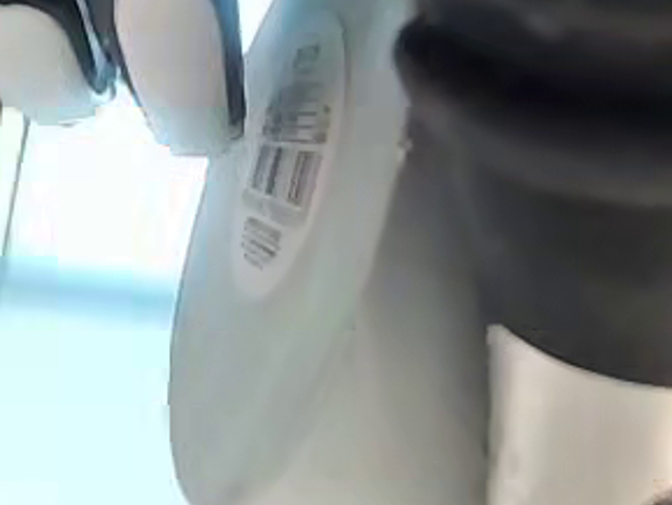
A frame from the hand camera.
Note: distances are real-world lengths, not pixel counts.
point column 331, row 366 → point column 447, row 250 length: 0.02m.
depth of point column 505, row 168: 0.06m.
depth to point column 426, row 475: 0.10m.
